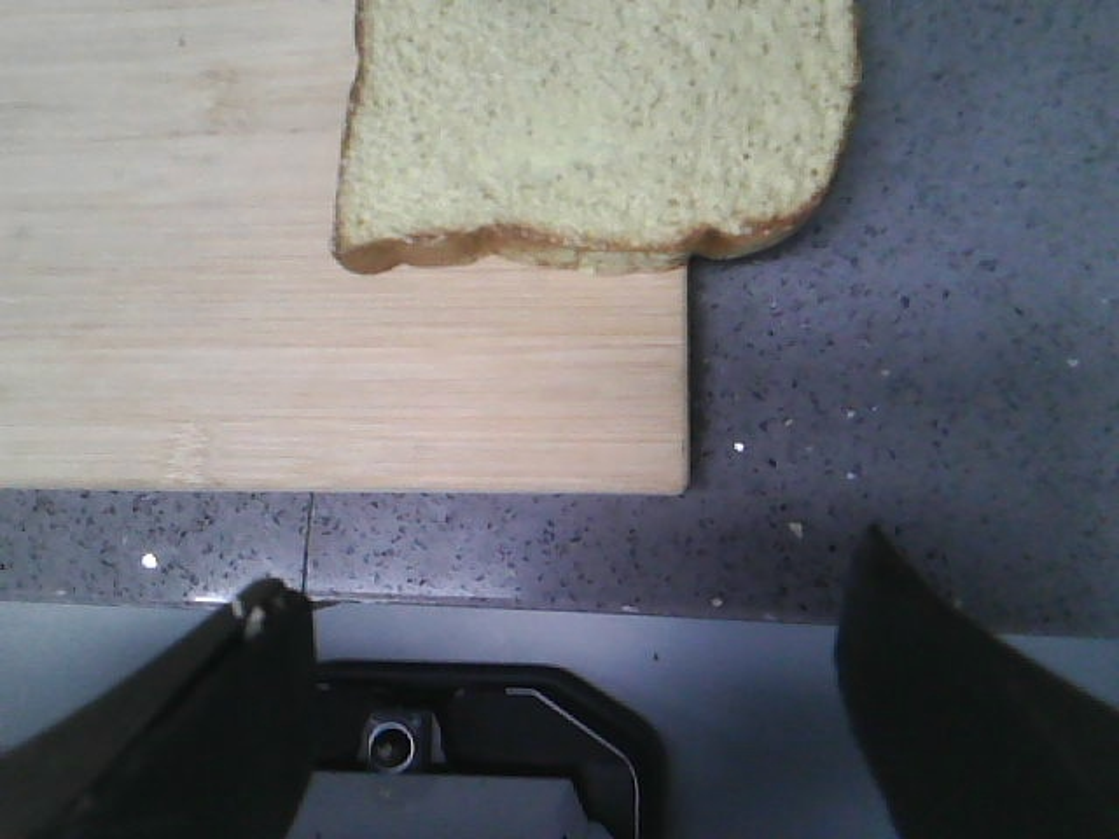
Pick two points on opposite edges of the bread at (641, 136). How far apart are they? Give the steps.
Actual span ≈ 13.7 cm
Edges: (345, 136), (843, 136)
Span in pixels = 843 − 345 = 498 px
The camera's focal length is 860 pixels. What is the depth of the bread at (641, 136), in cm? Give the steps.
Depth = focal length × actual span / span in pixels = 860 × 13.7 / 498 = 23.7 cm
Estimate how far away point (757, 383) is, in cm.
25.3
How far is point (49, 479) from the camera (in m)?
0.26
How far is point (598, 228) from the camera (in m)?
0.23
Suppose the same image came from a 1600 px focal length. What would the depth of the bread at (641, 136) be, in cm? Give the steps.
Depth = focal length × actual span / span in pixels = 1600 × 13.7 / 498 = 44.0 cm
